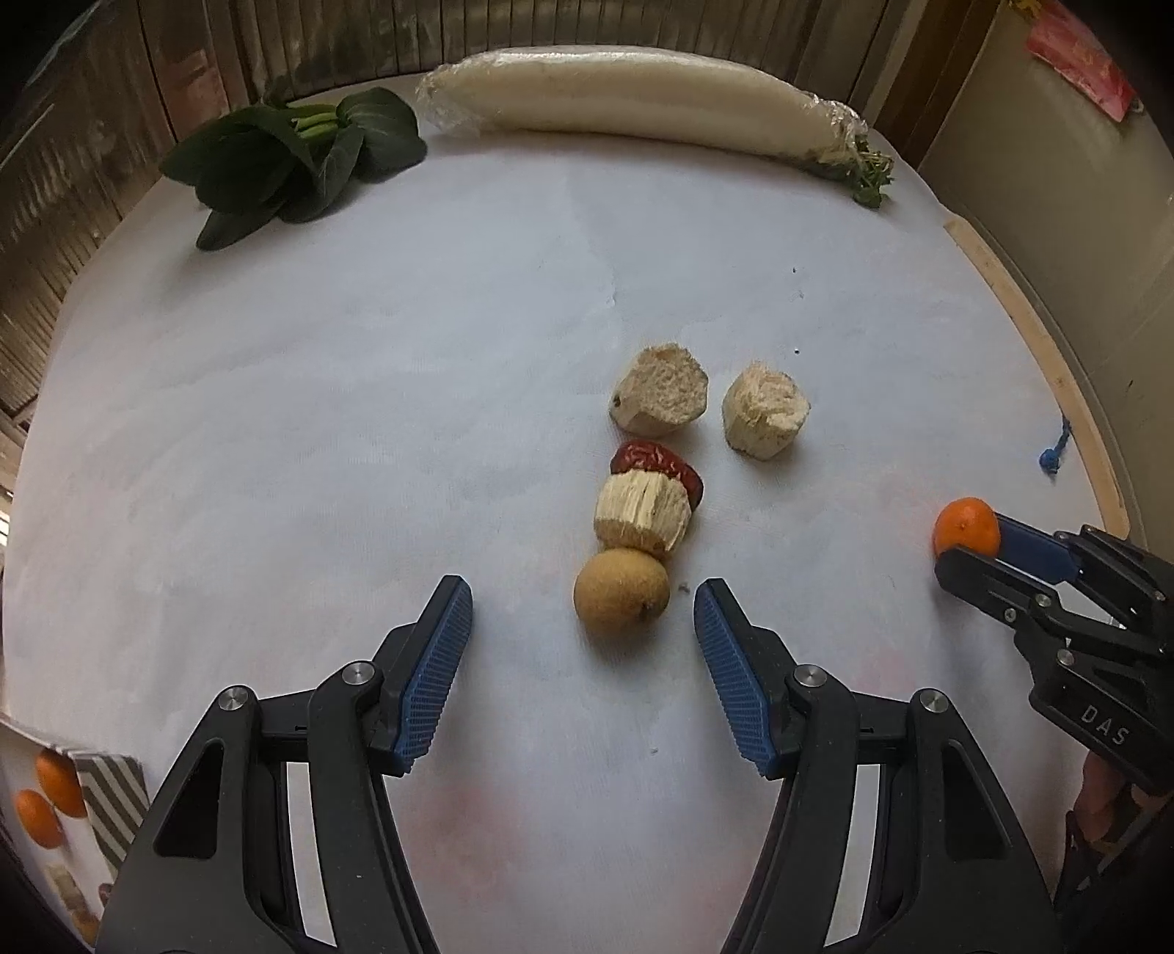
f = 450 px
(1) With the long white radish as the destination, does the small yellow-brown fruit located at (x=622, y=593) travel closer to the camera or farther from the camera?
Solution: farther
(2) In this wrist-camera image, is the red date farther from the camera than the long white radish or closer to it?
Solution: closer
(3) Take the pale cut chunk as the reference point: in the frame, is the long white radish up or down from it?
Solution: up
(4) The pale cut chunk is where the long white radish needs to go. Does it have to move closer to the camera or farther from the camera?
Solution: closer
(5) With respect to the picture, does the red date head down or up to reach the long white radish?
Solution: up
